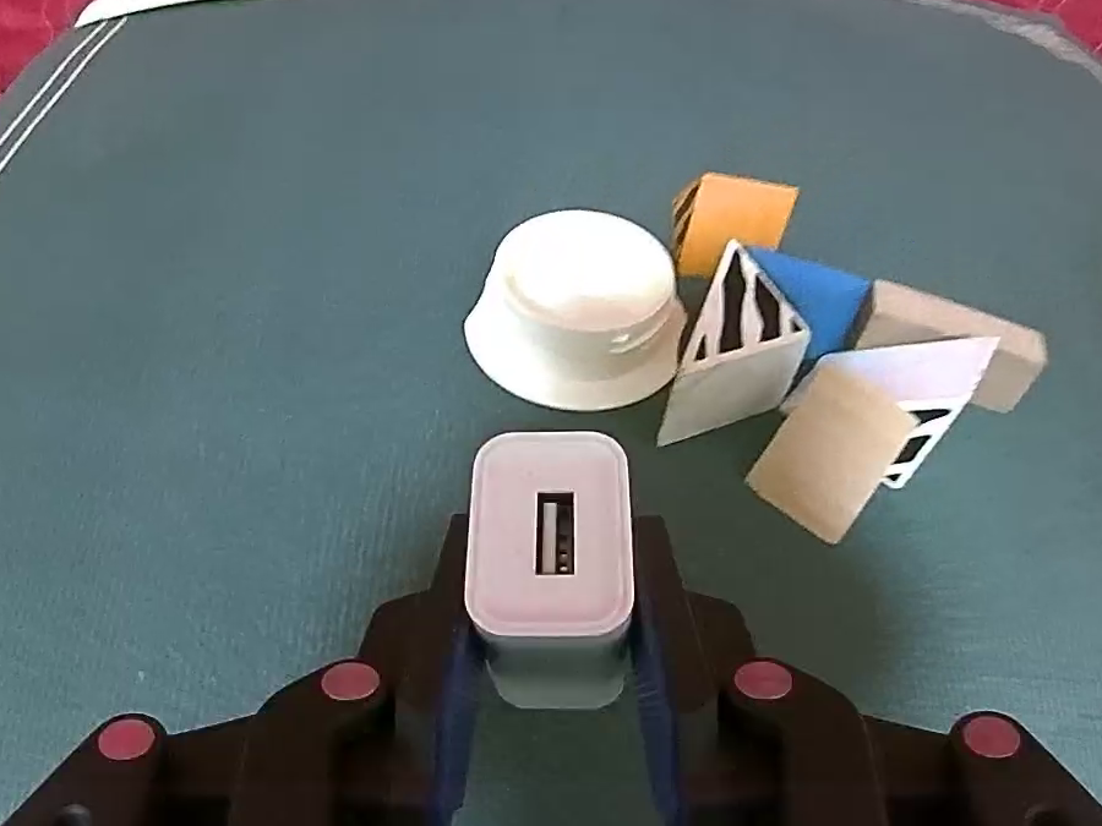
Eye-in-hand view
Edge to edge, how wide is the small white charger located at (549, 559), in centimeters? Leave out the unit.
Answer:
2.1
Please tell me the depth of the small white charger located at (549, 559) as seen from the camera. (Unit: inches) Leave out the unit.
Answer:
3.7
